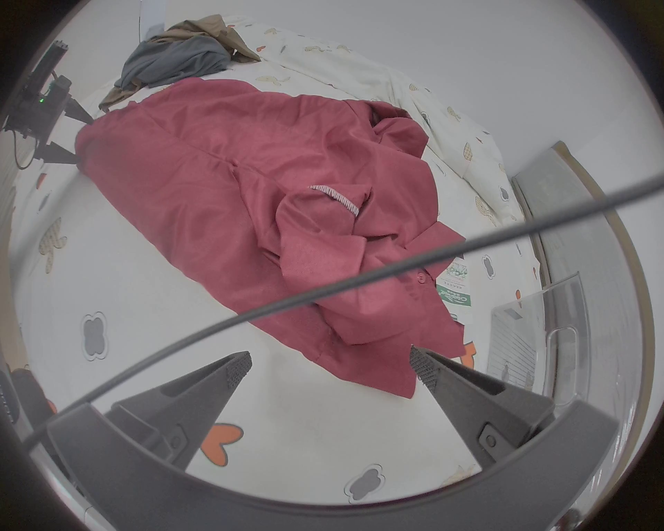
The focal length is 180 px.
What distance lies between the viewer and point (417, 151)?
25.3cm

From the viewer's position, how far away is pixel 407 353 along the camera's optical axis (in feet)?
0.468

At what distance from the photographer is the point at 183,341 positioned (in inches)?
4.25

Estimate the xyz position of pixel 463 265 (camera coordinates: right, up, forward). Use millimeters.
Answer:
(175, 1, 204)

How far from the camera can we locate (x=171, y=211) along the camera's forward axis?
0.116 metres

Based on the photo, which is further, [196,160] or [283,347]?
[196,160]

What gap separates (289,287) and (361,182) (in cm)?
15.3

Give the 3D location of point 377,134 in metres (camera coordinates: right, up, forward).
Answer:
(0.078, 0.220, 0.254)

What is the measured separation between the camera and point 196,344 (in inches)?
4.36

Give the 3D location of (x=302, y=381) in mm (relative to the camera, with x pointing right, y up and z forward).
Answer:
(-22, -91, 126)

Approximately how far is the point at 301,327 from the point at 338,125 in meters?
0.286

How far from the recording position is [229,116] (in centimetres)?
19.8

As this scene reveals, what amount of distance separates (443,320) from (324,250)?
0.443ft

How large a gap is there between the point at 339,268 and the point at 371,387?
0.348 feet

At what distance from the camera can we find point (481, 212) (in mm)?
337

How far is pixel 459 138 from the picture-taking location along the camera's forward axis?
0.320 m

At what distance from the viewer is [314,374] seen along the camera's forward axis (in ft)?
0.428

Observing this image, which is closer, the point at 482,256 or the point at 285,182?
the point at 285,182

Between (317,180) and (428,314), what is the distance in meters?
0.190

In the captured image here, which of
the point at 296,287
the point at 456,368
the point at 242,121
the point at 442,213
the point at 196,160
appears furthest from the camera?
the point at 442,213

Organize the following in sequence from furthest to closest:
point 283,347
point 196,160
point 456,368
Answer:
point 196,160, point 283,347, point 456,368

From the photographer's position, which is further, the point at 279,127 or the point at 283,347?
the point at 279,127

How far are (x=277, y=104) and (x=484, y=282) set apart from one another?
44.3cm
